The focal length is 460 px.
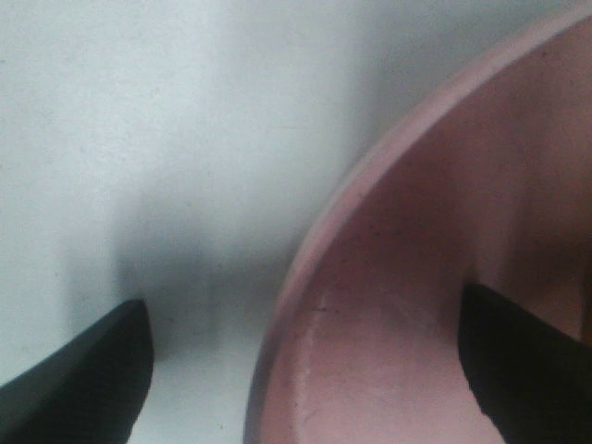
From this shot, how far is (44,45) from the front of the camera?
0.100 meters

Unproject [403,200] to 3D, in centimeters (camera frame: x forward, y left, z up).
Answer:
(10.5, -2.4, 0.1)

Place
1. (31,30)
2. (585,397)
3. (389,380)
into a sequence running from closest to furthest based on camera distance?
(585,397)
(31,30)
(389,380)

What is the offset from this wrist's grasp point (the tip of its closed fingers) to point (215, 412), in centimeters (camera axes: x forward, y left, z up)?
(0.6, 2.2, -2.5)

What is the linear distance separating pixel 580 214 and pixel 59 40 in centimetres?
12.3

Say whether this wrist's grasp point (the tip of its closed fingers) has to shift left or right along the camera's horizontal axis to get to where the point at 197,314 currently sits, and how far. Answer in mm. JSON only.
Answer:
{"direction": "left", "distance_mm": 26}

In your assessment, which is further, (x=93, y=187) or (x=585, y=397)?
(x=93, y=187)

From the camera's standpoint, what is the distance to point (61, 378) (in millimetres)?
81

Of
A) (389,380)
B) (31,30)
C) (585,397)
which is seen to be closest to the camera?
(585,397)

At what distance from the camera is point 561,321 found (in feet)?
0.388

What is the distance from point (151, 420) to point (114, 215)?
5.8 centimetres

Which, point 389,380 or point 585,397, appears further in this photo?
point 389,380

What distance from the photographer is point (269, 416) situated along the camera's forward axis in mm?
120

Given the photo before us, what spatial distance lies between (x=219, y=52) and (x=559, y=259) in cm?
9.4

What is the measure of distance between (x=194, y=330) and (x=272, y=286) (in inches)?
0.95

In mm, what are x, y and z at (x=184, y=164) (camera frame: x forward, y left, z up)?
(109, 26, 10)

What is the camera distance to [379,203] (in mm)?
105

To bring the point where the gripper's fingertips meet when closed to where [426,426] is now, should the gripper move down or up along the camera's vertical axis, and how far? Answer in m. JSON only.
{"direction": "down", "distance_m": 0.027}

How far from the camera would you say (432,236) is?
108 millimetres

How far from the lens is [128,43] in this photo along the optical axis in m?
0.100

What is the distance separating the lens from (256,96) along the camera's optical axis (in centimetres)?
10.4

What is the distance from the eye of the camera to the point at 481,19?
0.103 metres

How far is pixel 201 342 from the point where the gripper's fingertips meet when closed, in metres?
0.025

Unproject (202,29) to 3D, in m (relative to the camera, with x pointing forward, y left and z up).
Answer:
(0.099, 0.020, 0.038)

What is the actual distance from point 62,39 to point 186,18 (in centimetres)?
2.7

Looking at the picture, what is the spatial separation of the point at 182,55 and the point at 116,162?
0.030m
